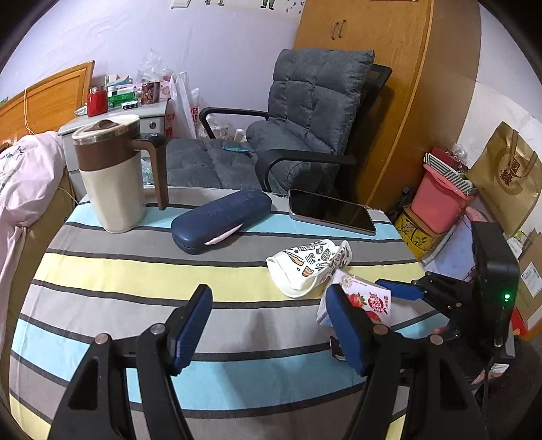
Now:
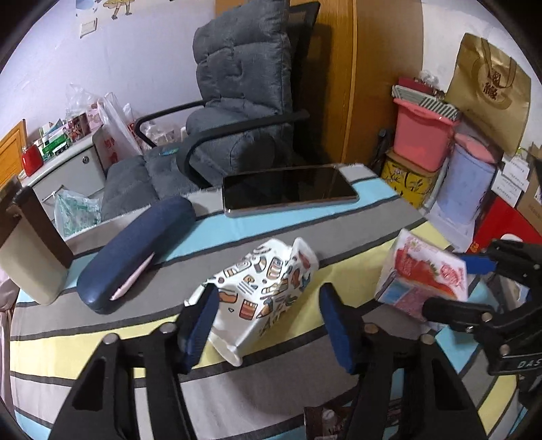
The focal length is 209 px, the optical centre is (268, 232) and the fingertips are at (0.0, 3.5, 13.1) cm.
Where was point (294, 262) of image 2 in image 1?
[342, 252]
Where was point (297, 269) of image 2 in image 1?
[343, 255]
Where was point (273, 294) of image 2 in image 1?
[324, 267]
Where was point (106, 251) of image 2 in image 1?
[202, 210]
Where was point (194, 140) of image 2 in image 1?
[275, 156]
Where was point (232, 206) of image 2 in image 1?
[295, 211]
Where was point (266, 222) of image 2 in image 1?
[316, 229]
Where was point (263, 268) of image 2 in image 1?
[320, 252]
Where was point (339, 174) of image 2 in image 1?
[367, 213]
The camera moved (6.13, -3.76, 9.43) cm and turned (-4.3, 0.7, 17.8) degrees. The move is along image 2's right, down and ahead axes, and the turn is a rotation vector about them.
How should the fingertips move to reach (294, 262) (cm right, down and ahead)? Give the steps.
In image 1: (342, 252)
Lens distortion: small
Without the rotation = (342, 252) rotated by (4.3, -0.7, -17.8) degrees = (339, 213)
Parallax in y = 213 - 262 = -49 px
Pixels from centre = 213 - 232 = -19 px
Depth = (focal length * move down - pixels from centre * move ahead) / parallax = (209 * (-3.76) - (-19) * 9.43) / (-49) = (-785.84 - (-179.17)) / (-49) = -606.67 / (-49) = 12.4 cm
Right of the camera = (x - centre x) * depth / focal length = (294 - 268) * 12.4 / 209 = 1.5 cm
Down from the camera = (y - centre y) * depth / focal length = (262 - 232) * 12.4 / 209 = 1.8 cm
Offset = (right, down, depth) - fingertips = (1.5, 1.8, 12.4) - (0.0, 3.5, 13.1) = (1.5, -1.7, -0.7) cm
Is that point where the fingertips would close? maybe
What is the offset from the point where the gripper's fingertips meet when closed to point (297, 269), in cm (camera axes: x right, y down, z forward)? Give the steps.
In image 1: (343, 255)
Lens distortion: small
Without the rotation = (343, 255) rotated by (4.3, -0.7, -17.8) degrees = (341, 216)
Parallax in y = 216 - 269 = -53 px
Pixels from centre = 216 - 232 = -16 px
Depth = (focal length * move down - pixels from centre * move ahead) / parallax = (209 * (-3.76) - (-16) * 9.43) / (-53) = (-785.84 - (-150.88)) / (-53) = -634.96 / (-53) = 12.0 cm
Right of the camera = (x - centre x) * depth / focal length = (297 - 268) * 12.0 / 209 = 1.7 cm
Down from the camera = (y - centre y) * depth / focal length = (269 - 232) * 12.0 / 209 = 2.1 cm
Offset = (right, down, depth) - fingertips = (1.7, 2.1, 12.0) - (0.0, 3.5, 13.1) = (1.7, -1.4, -1.1) cm
Is that point where the fingertips would close? maybe
